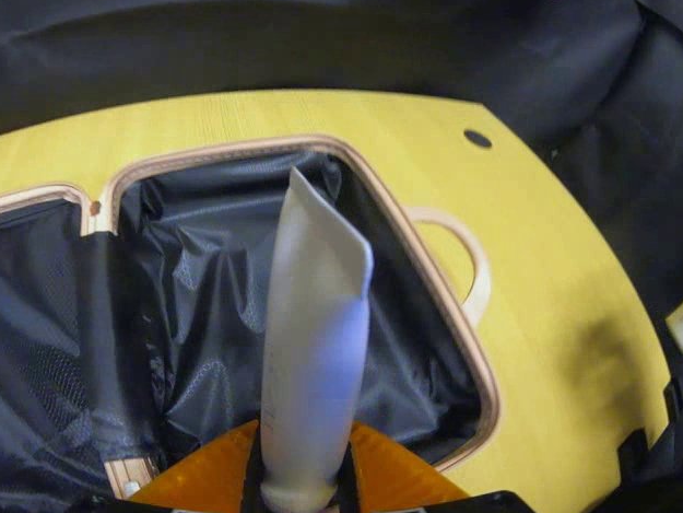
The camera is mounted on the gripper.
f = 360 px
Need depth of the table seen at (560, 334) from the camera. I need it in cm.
33.0
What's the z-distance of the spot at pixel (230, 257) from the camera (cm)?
27.0
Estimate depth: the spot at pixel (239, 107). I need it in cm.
42.3
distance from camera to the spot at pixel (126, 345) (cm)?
15.7
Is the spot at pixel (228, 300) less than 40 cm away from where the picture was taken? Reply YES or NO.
YES
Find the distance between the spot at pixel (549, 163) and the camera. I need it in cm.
78.6
